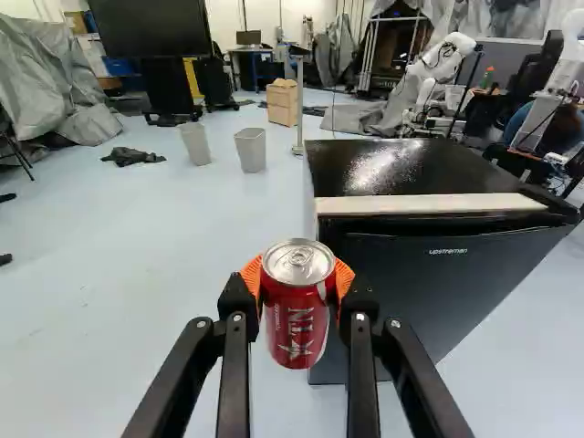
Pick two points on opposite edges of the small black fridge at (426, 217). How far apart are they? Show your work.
Physical size ≈ 57.1 cm
Opposite edges: (348, 140), (506, 295)
Size in pixels = √((506 - 348)² + (295 - 140)²) = 221 px
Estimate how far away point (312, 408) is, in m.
0.776
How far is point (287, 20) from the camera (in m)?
6.730
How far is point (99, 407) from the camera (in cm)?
74.3
